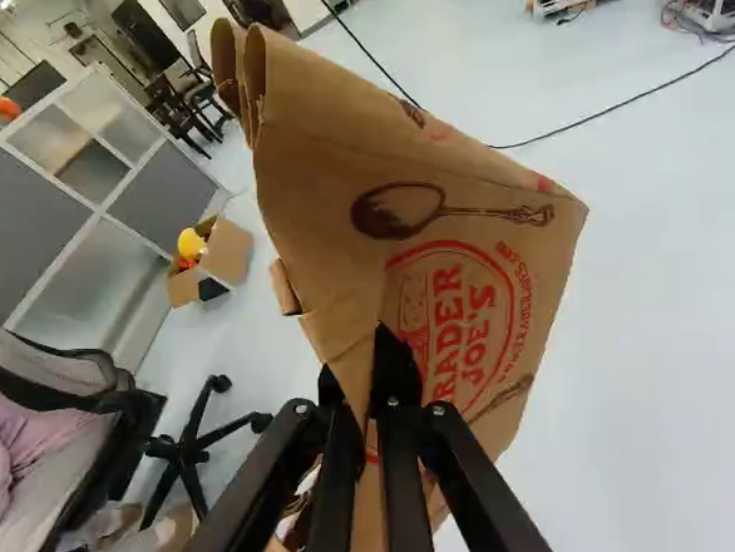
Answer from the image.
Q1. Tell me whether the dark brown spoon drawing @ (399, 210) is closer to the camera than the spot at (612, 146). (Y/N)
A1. Y.

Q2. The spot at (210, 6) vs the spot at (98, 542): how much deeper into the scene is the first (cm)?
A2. Approximately 479.4 centimeters.

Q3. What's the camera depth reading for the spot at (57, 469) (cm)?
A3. Approximately 59.1 centimeters.

